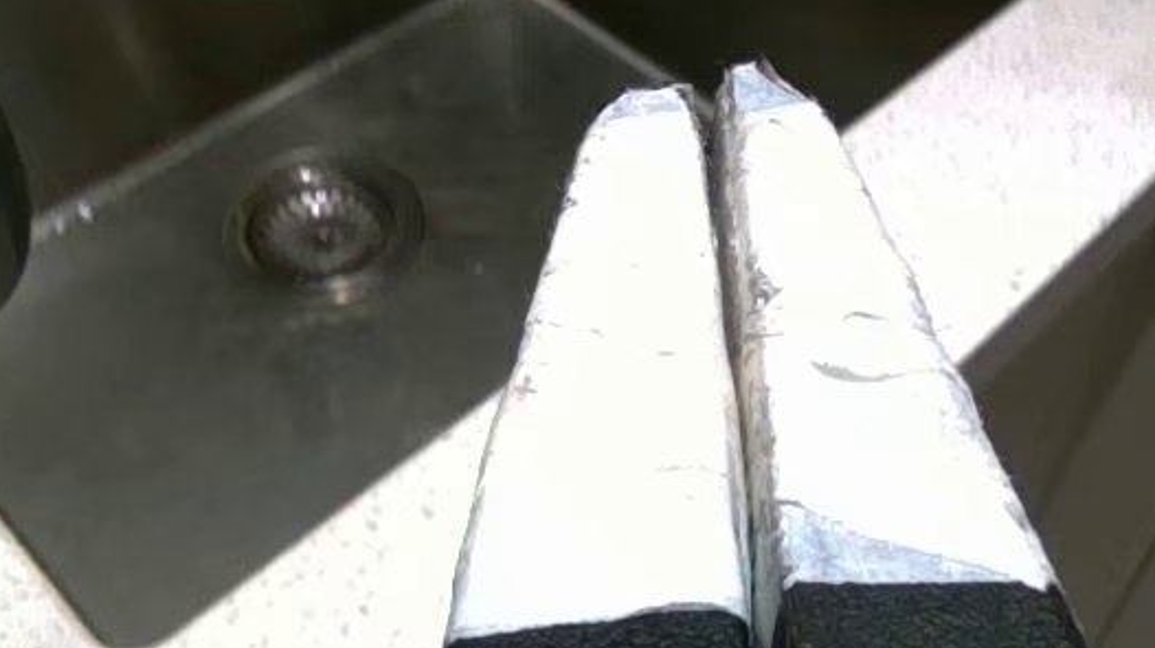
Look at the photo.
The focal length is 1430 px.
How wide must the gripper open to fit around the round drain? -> About 4.0 inches.
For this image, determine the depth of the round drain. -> About 31.3 inches.
